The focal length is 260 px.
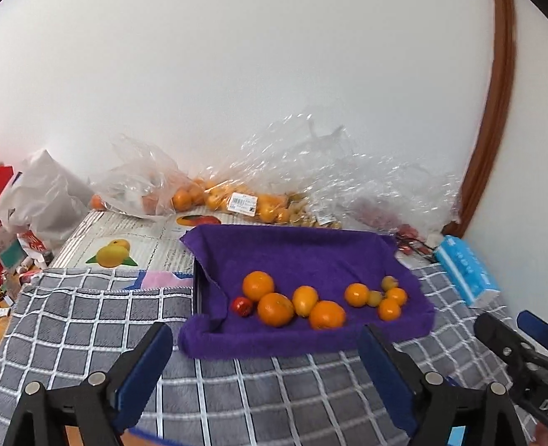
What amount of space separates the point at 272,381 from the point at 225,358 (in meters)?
0.06

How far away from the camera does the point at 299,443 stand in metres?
0.17

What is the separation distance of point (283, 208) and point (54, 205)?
497mm

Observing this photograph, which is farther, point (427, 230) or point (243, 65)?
point (427, 230)

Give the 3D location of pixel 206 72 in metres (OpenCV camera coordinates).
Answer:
(-0.130, -0.307, 0.438)

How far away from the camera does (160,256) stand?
1.173 feet

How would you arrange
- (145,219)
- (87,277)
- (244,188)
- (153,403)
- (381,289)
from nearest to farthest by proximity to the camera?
(153,403) → (87,277) → (381,289) → (145,219) → (244,188)

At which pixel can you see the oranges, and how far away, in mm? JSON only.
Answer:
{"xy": [276, 309], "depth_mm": 273}

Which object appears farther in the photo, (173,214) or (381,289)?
(173,214)

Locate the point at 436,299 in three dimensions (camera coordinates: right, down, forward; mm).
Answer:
(296, 128, 378)

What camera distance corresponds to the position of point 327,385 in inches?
9.00

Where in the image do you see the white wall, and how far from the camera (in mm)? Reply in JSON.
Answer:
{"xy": [270, 91], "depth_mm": 476}

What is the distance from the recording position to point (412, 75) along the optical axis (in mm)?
468

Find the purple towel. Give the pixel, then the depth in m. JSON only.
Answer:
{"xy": [311, 258], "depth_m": 0.416}

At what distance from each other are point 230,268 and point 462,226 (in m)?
0.71

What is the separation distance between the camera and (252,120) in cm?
50.3

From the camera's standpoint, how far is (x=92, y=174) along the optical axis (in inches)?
19.56

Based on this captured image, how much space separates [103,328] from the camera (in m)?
0.23

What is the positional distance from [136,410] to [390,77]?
2.146ft

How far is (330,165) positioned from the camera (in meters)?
0.49
